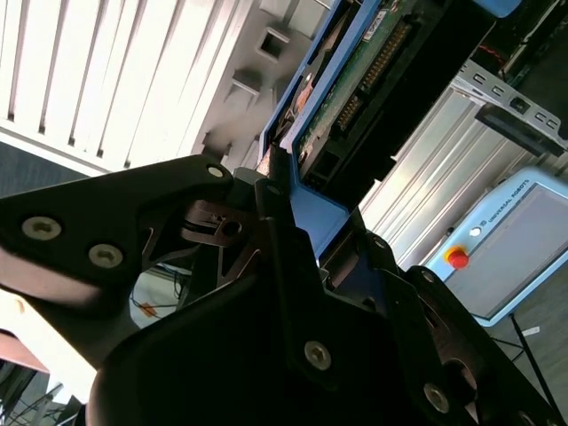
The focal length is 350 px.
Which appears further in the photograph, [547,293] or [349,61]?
[547,293]

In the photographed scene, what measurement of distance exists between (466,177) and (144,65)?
489 mm

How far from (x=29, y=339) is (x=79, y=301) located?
14 mm

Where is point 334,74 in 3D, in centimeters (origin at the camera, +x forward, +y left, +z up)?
(14.5, -2.1, 5.6)

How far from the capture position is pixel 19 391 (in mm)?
1646

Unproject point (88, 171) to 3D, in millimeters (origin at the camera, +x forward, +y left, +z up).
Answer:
(518, 289, 58)

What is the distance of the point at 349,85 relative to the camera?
12.8cm

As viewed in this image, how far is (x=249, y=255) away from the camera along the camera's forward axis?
99 millimetres

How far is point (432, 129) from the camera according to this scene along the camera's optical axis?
0.500 m

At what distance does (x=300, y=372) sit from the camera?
0.062 m

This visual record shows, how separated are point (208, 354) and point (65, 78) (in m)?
0.509

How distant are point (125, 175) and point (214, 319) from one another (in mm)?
45

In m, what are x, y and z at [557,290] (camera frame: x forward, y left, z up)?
(1.816, -1.437, -0.417)

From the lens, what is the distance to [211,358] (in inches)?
2.47

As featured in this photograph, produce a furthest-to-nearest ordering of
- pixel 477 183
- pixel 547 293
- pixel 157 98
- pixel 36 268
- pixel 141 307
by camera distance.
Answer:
pixel 547 293 > pixel 141 307 > pixel 477 183 > pixel 157 98 > pixel 36 268

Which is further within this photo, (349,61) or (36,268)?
(349,61)

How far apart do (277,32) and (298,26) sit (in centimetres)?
4.9

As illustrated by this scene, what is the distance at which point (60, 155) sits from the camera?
504mm

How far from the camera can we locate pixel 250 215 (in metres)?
0.110

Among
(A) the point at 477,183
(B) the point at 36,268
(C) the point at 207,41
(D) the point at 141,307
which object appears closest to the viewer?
(B) the point at 36,268

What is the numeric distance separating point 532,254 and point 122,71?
2.268ft

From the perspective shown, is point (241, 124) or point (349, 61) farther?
point (241, 124)

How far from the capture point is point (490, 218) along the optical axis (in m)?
0.532
